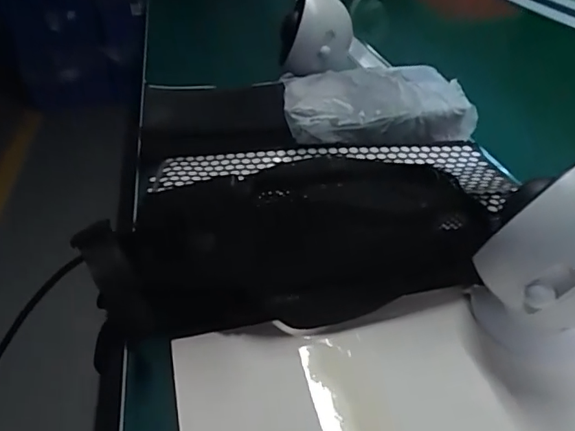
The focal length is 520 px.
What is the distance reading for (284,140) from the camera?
0.583 metres

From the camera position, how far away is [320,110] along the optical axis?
22.19 inches

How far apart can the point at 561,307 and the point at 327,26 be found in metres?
0.483

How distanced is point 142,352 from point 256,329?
0.084 m

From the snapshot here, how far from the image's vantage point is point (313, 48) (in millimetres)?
669

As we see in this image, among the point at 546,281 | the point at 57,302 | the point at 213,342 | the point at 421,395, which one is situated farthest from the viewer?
the point at 57,302

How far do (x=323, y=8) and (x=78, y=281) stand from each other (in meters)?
0.467

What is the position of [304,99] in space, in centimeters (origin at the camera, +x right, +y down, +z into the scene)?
(1.8, -13.0, 57.8)

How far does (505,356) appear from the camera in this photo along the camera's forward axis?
36.6 cm

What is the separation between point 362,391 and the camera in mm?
350

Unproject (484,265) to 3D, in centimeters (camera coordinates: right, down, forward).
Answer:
(13.0, 3.3, 34.8)

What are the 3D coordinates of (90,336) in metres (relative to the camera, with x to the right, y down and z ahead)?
(-0.200, 0.122, 0.515)

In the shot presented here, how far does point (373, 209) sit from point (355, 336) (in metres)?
0.096

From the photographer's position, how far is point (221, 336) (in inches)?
15.09

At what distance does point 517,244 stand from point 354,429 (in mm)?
158

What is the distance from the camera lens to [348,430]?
0.344 metres

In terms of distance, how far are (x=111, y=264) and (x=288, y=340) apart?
13.9 centimetres

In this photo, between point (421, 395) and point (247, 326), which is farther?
point (247, 326)

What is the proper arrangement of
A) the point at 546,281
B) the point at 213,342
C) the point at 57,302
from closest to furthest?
the point at 546,281 → the point at 213,342 → the point at 57,302

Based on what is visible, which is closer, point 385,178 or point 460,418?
point 460,418

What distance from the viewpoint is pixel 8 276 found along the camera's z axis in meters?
2.042

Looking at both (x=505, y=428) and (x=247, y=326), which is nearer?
(x=505, y=428)

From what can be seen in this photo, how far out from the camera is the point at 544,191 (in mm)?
313
